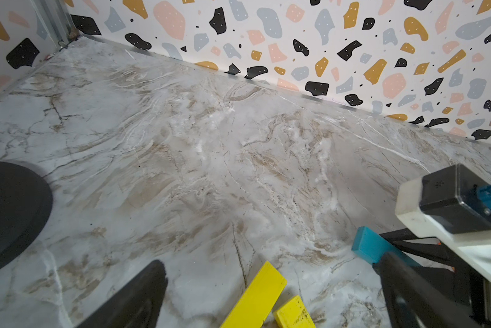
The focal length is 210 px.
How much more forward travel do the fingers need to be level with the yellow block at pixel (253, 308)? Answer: Approximately 5.2 centimetres
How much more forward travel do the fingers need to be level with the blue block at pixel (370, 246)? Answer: Approximately 9.8 centimetres
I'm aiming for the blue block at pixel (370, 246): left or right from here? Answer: Right
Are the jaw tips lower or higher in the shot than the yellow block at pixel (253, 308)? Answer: Higher
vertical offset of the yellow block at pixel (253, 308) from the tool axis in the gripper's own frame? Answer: Down 12.9 centimetres
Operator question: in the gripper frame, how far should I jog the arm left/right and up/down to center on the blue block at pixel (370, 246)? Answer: Right 11.8 centimetres, down 10.3 centimetres
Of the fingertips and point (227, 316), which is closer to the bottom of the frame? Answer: Point (227, 316)
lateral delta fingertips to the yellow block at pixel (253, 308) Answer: Left 1.1 centimetres
